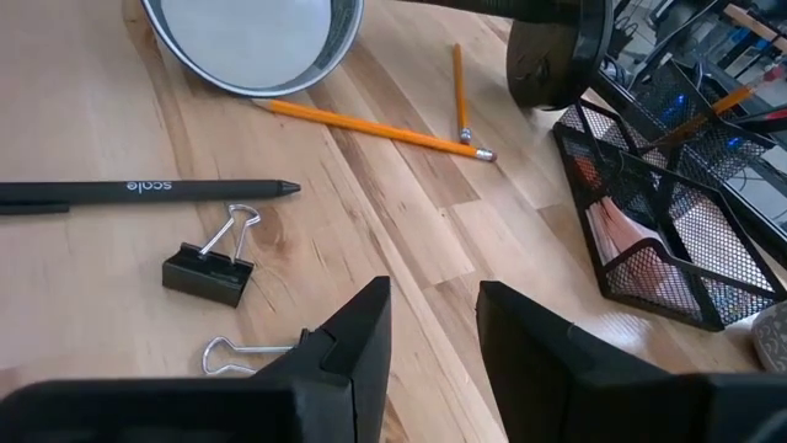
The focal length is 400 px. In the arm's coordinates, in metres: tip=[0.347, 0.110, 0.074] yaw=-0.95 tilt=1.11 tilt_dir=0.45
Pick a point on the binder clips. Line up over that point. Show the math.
Binder clips: at (210, 266)
Spot straight below the gripper: (358, 392)
Error right in the image ≈ -0.073 m
Error up in the image ≈ 0.041 m
Image right, in the arm's axes = (cos(yaw), sin(yaw)) = (cos(-0.95), sin(-0.95)) = (0.582, -0.813)
Image up, in the arm's axes = (-sin(yaw), cos(yaw)) = (0.813, 0.582)
Move = error right · image right + error up · image up = -0.073 · (0.582, -0.813) + 0.041 · (0.813, 0.582) = (-0.009, 0.083) m
Goal = tip + move = (0.347, 0.110) + (-0.009, 0.083) = (0.338, 0.193) m
Length of the move = √((-0.009)² + 0.083²) = 0.083 m
Lined up before moving (within 0.02 m)? 0.083 ≥ 0.02, so no
